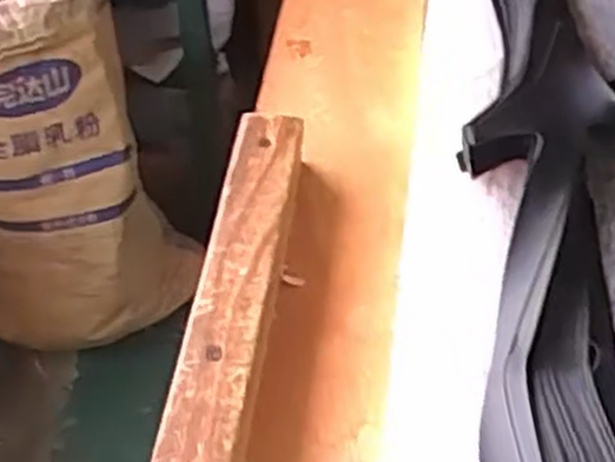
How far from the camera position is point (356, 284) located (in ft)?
1.790

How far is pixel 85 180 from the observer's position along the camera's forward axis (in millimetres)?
1345

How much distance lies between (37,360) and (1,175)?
45.9cm

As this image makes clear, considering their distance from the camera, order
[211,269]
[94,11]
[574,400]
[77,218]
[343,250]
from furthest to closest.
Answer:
[77,218] → [94,11] → [343,250] → [211,269] → [574,400]

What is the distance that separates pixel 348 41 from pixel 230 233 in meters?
0.230

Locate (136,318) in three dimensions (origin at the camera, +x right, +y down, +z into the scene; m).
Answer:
(-0.303, 0.155, 1.631)

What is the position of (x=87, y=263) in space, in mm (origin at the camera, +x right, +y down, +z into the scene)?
(-344, 51, 1438)

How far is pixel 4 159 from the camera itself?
1282mm

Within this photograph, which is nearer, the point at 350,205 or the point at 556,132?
the point at 556,132

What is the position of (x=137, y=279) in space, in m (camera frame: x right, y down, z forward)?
(-0.291, 0.084, 1.575)

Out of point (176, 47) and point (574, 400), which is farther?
point (176, 47)

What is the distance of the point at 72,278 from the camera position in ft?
4.807

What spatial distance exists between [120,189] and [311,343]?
91.8cm

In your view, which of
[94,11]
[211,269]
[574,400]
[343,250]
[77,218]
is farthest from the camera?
[77,218]

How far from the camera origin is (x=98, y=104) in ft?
4.274

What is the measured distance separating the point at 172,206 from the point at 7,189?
1.811 ft

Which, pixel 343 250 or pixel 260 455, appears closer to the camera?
pixel 260 455

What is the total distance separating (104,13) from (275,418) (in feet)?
2.952

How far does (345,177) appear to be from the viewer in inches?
23.41

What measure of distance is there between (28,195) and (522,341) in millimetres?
1029

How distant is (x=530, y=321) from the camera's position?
46.1 cm

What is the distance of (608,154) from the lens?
546mm

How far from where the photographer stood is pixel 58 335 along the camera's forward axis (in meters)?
1.582
